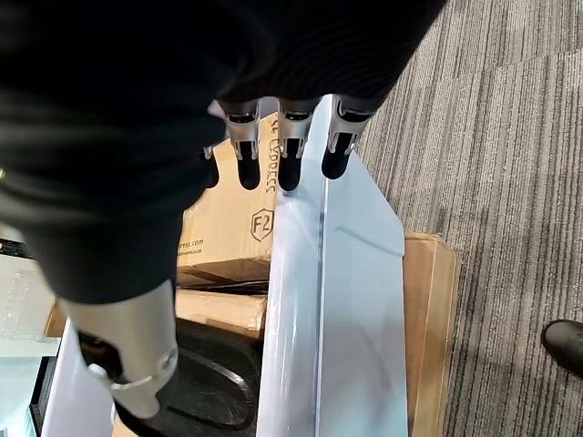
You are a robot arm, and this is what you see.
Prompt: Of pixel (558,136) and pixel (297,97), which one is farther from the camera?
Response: Pixel (558,136).

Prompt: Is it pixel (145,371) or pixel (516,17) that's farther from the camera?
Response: Pixel (516,17).

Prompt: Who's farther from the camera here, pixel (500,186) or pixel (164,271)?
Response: Pixel (500,186).

